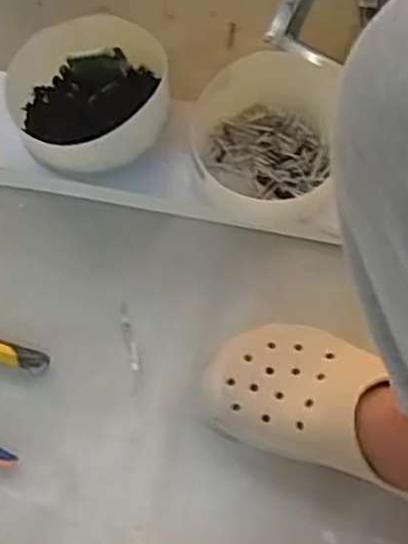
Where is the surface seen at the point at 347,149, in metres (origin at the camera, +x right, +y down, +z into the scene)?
(0.054, -0.047, 0.273)

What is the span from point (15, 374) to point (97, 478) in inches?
4.55

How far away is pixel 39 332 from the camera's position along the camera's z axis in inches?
26.31

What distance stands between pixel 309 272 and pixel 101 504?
10.85 inches

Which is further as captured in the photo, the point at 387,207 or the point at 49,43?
the point at 49,43

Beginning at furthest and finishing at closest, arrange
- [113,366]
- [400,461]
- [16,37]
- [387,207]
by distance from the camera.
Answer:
1. [16,37]
2. [113,366]
3. [400,461]
4. [387,207]

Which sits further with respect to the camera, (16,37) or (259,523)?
(16,37)

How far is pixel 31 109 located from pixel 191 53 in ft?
0.633

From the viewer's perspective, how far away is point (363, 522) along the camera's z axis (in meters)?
0.624

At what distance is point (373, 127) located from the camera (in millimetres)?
248

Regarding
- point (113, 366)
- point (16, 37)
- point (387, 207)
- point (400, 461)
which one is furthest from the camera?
point (16, 37)

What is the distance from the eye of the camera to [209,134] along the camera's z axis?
0.721m

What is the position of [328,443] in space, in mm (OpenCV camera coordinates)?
(100, 137, 600)

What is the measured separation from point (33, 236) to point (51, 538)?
271 millimetres

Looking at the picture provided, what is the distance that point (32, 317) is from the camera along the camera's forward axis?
2.205 ft

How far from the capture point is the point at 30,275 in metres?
0.690

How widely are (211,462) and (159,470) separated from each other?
4.5cm

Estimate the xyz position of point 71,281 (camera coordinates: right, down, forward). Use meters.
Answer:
(-0.125, 0.007, 0.693)

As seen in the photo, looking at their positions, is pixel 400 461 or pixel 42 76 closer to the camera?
pixel 400 461

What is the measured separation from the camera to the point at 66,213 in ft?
2.383

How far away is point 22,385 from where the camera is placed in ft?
2.157

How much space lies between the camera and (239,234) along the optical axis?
71.6 cm

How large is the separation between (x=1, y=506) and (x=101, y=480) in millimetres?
84
